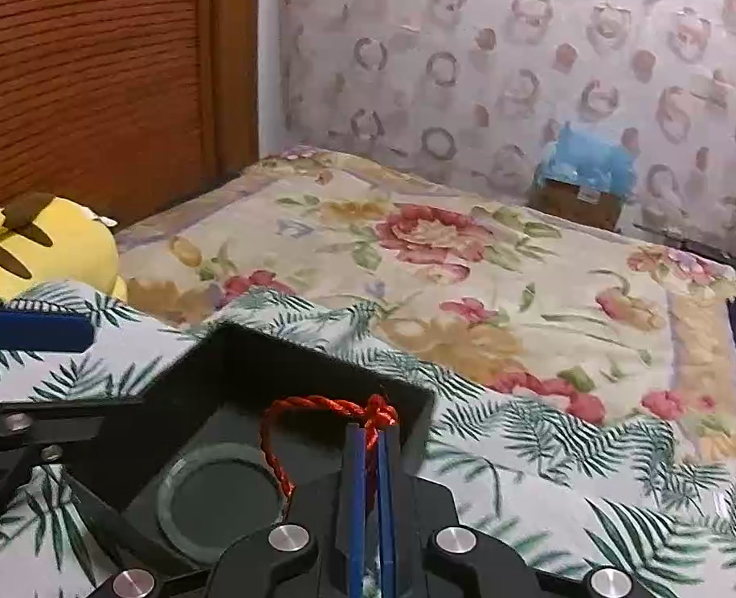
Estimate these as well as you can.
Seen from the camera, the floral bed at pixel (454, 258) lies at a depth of 1044 mm.
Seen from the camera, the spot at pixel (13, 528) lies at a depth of 199 mm.
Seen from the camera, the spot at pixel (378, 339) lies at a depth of 770 mm.
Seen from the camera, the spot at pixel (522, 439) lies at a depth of 579 mm.
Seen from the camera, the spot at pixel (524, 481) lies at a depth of 244 mm.
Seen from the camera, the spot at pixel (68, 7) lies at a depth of 731 mm.
